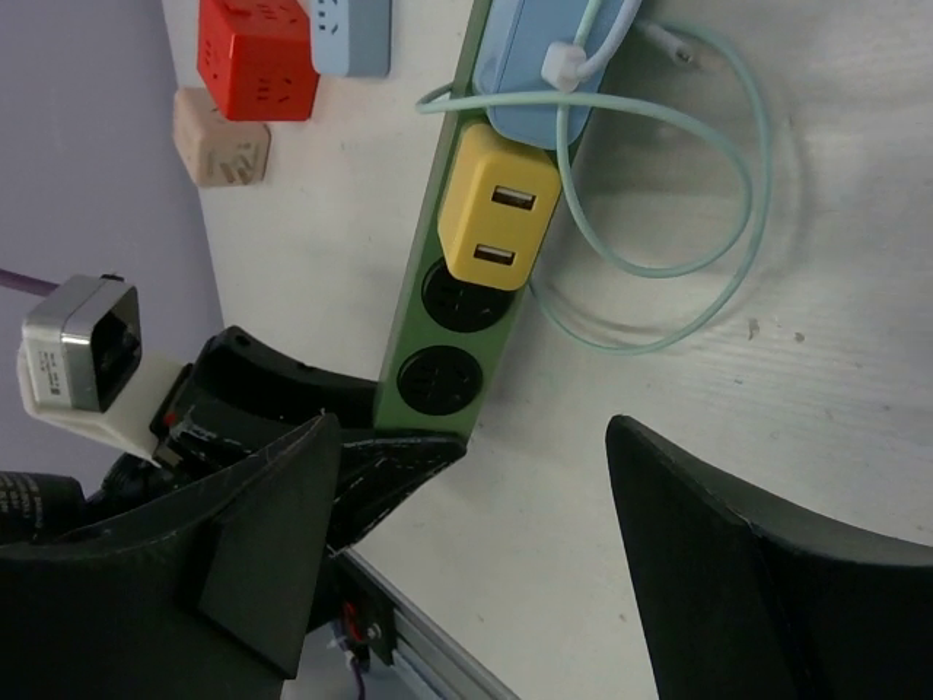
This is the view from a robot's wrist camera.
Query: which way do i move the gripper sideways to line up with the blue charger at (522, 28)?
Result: right
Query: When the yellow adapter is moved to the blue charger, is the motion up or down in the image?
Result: up
